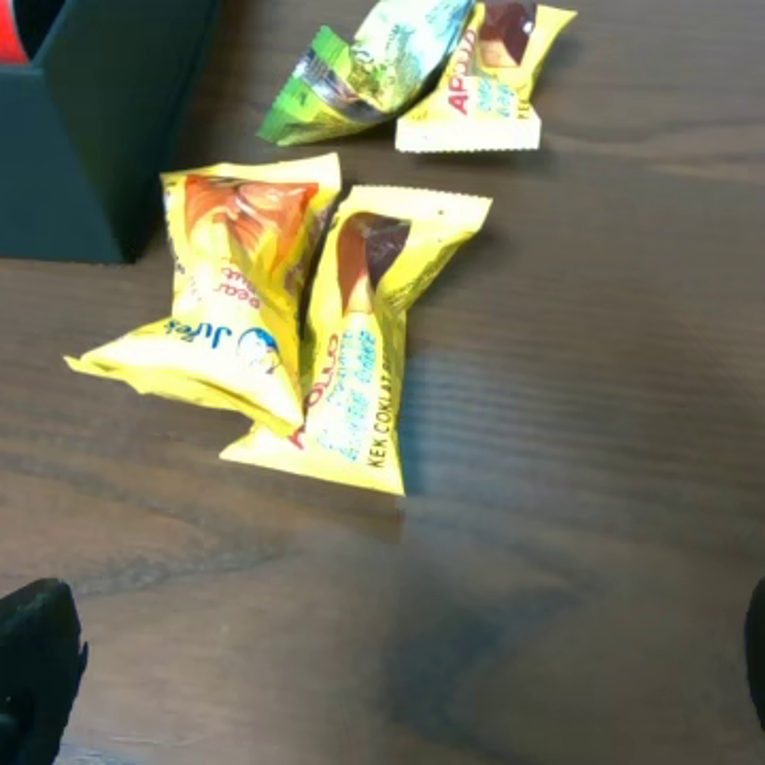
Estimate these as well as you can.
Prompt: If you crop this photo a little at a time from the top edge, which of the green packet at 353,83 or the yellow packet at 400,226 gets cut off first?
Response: the green packet

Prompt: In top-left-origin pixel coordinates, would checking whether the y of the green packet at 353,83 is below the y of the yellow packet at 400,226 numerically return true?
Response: yes

